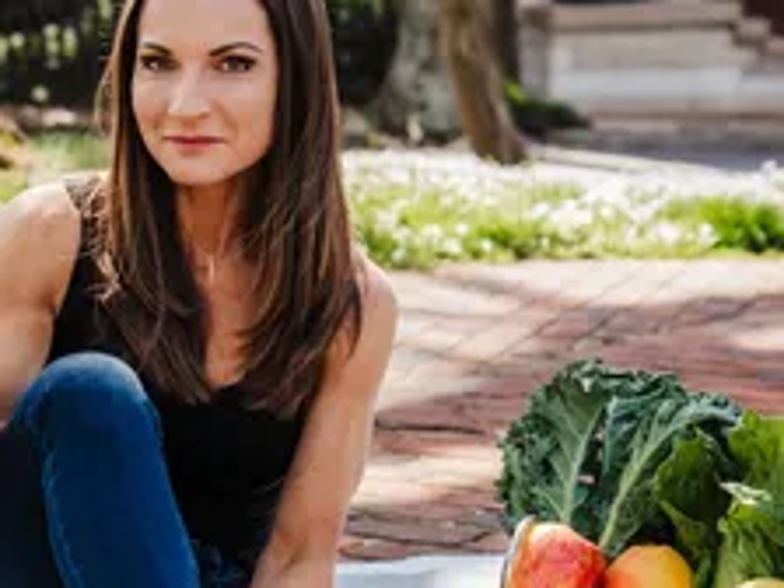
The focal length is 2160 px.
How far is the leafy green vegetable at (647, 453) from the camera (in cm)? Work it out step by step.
Edge pixels: (718, 393), (604, 551)
True span ~ 25.9 cm
Span in pixels = sqrt((718 - 604)**2 + (551 - 393)**2) = 195 px
Distance = focal length * true span / span in pixels = 2160 * 25.9 / 195 = 286.9 cm
